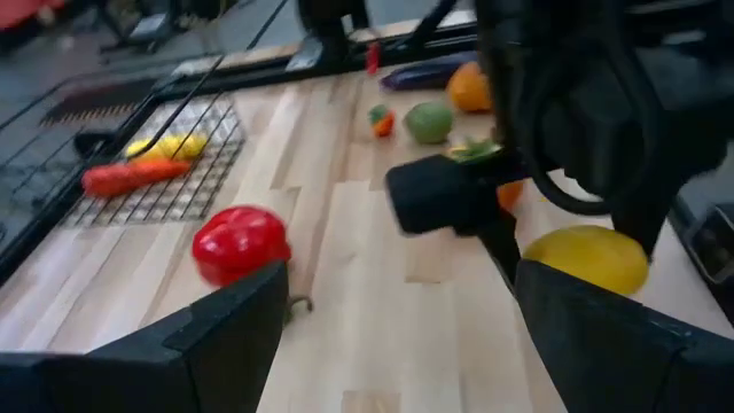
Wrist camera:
Operator: How much more must the gripper move forward for its fingers to be level with the red pepper at (241, 241) in centimetres? Format: JSON
Robot: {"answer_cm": 19.7}
Operator: Quick one: lateral offset from the jaws to the lemon at (590, 251) in centimetres? Format: JSON Count right as positive.
Robot: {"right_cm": 10.9}
Operator: If I wanted my jaws lined up with the red pepper at (241, 241), how far would I slide sideways in centimetres? Format: JSON Count right as positive.
Robot: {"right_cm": -12.3}
Operator: Along the gripper's pointing direction, would the lemon at (590, 251) lie beyond a 6 cm advance? Format: JSON
Robot: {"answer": true}
